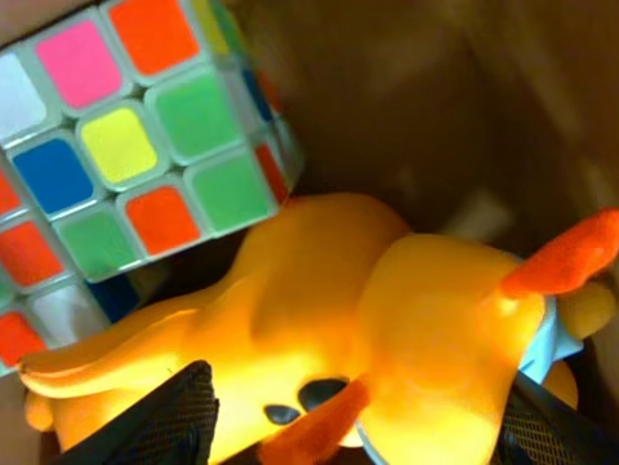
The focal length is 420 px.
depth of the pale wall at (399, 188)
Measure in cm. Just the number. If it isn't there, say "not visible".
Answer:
not visible
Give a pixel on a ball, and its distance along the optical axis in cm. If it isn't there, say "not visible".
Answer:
not visible
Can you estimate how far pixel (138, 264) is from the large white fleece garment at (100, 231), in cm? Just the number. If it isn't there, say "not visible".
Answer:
not visible
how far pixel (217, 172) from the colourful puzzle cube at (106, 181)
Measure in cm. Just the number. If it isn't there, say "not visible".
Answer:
2.7
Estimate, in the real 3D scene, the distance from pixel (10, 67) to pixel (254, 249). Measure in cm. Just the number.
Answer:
6.8
